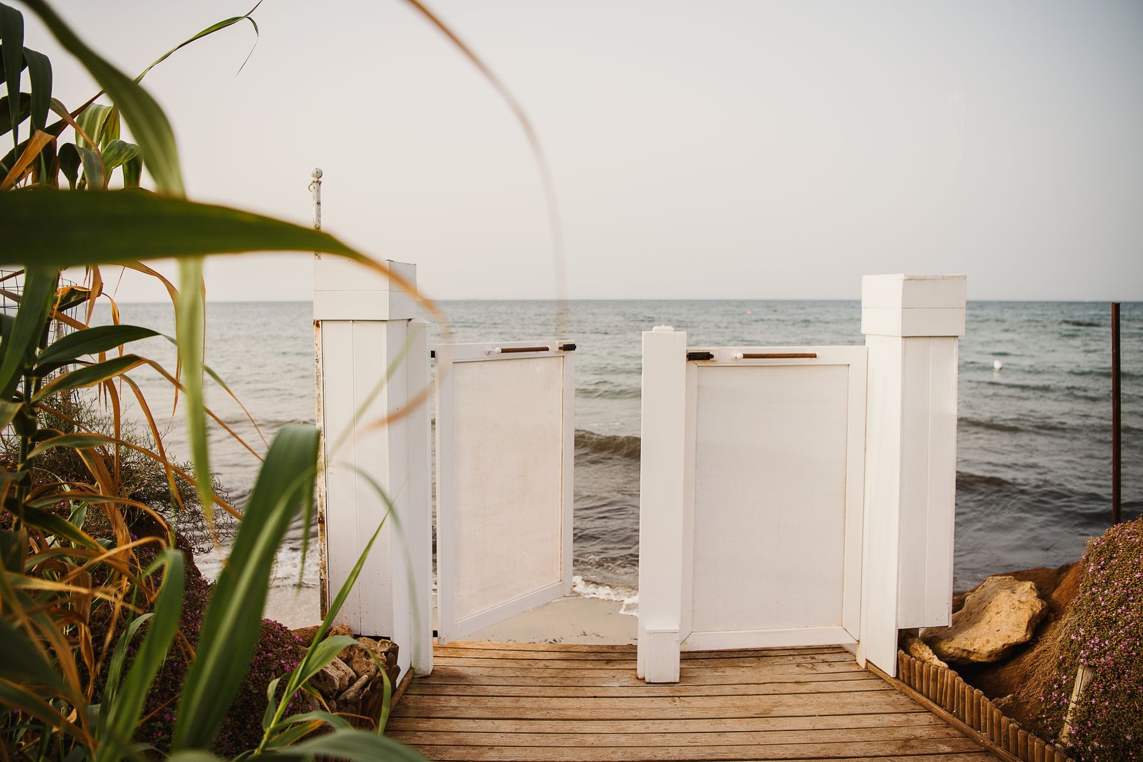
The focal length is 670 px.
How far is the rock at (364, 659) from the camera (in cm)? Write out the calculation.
Endpoints: (338, 656), (396, 655)
Actual size ~ 19.3 cm
Apparent size = sqrt((396 - 338)**2 + (656 - 655)**2) = 58 px
Distance from the camera = focal length * actual size / apparent size = 670 * 19.3 / 58 = 222.9 cm
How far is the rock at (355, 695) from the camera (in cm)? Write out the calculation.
Endpoints: (368, 673), (352, 713)
Actual size ~ 13.2 cm
Apparent size = sqrt((368 - 352)**2 + (713 - 673)**2) = 43 px
Distance from the camera = focal length * actual size / apparent size = 670 * 13.2 / 43 = 205.7 cm
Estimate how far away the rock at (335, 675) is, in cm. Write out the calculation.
Endpoints: (320, 691), (348, 666)
Actual size ~ 11.5 cm
Apparent size = sqrt((348 - 320)**2 + (691 - 666)**2) = 38 px
Distance from the camera = focal length * actual size / apparent size = 670 * 11.5 / 38 = 202.8 cm
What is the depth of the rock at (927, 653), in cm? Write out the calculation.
Endpoints: (908, 633), (944, 667)
Actual size ~ 18.7 cm
Apparent size = sqrt((944 - 908)**2 + (667 - 633)**2) = 50 px
Distance from the camera = focal length * actual size / apparent size = 670 * 18.7 / 50 = 250.6 cm
